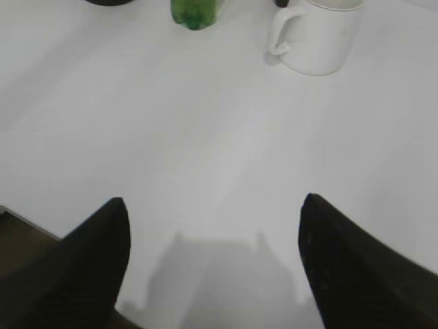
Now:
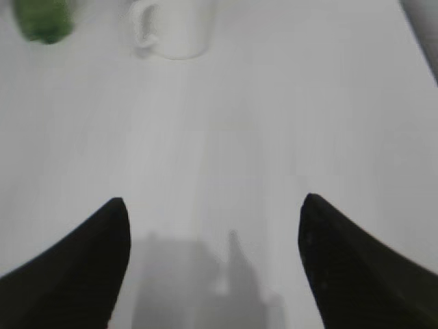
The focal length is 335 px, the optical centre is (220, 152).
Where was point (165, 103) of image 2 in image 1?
[280, 113]
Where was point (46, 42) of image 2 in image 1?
[189, 28]
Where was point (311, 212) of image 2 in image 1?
on the gripper
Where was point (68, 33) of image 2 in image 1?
[211, 24]
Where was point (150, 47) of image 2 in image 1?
[280, 56]
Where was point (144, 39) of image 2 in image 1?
[277, 46]
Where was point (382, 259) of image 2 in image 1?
on the gripper
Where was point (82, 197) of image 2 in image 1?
[180, 176]
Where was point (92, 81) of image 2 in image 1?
[219, 73]
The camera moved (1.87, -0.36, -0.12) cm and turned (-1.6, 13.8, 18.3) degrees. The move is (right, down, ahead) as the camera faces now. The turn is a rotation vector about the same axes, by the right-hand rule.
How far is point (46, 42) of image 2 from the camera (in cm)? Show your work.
In image 1: (189, 28)
Lens distortion: small
Without the rotation = (189, 28) rotated by (1.6, -13.8, -18.3) degrees = (61, 39)
Parallax in x = 61 - 46 = 15 px
Pixels from centre = 61 - 220 = -159 px
Depth = (focal length × move right - pixels from centre × move ahead) / parallax = (335 × 1.87 - (-159) × (-0.12)) / 15 = (626.45 - 19.08) / 15 = 607.37 / 15 = 40.5 cm
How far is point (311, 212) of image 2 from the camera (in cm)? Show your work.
In image 1: it moves with the camera, so can't triangulate
Estimated depth ≈ 10.8 cm
